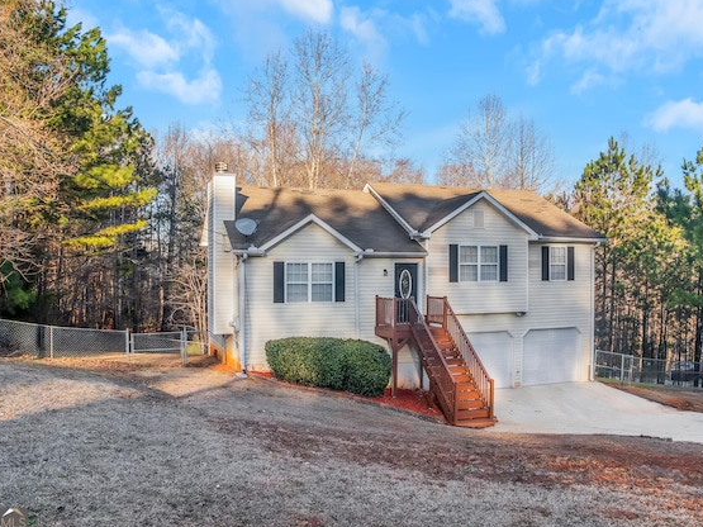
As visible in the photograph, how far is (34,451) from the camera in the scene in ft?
19.4

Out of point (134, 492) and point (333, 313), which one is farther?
point (333, 313)

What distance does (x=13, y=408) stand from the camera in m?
7.71

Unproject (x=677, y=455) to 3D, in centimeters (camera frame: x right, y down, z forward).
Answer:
(557, 328, 901)

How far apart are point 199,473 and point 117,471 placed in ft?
2.73

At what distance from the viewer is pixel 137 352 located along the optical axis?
2002 centimetres

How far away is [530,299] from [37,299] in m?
19.4

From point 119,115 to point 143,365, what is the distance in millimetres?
11312

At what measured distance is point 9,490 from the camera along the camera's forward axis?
4743mm

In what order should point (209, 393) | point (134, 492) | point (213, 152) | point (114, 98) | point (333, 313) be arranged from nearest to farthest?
point (134, 492) < point (209, 393) < point (333, 313) < point (114, 98) < point (213, 152)

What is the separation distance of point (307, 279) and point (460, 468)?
962 cm

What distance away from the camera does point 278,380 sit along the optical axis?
48.3 feet

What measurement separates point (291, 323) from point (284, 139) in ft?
52.6

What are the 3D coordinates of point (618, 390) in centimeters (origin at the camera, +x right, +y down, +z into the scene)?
(937, 446, 1847)

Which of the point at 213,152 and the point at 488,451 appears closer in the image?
the point at 488,451

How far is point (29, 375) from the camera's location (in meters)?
10.5

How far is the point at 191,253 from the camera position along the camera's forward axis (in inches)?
1263

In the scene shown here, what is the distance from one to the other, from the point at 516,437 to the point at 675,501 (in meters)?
5.24

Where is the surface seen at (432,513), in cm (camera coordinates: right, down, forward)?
(78, 240, 506)

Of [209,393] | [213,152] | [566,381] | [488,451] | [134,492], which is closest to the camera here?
[134,492]

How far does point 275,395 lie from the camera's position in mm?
12303

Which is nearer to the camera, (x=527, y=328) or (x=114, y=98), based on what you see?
(x=527, y=328)

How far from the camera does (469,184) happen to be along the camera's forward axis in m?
37.2
